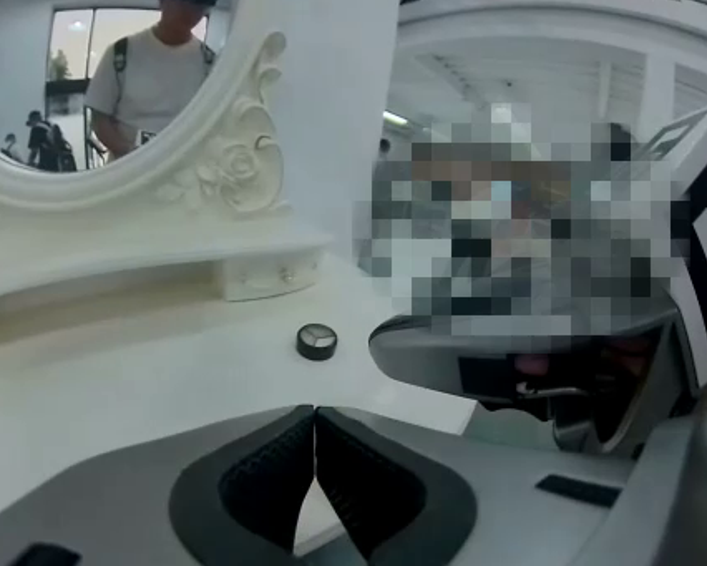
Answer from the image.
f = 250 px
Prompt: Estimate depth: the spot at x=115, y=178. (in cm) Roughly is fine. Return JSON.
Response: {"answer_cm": 23}

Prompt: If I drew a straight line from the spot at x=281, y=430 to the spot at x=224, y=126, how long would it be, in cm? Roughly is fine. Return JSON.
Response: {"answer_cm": 40}

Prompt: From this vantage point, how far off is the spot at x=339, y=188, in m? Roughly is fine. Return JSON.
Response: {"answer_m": 0.56}

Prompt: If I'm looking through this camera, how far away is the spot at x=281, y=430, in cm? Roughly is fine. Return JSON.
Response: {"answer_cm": 8}

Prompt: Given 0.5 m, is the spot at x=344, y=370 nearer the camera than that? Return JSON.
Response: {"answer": true}

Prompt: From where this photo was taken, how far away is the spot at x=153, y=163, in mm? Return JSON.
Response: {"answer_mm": 255}

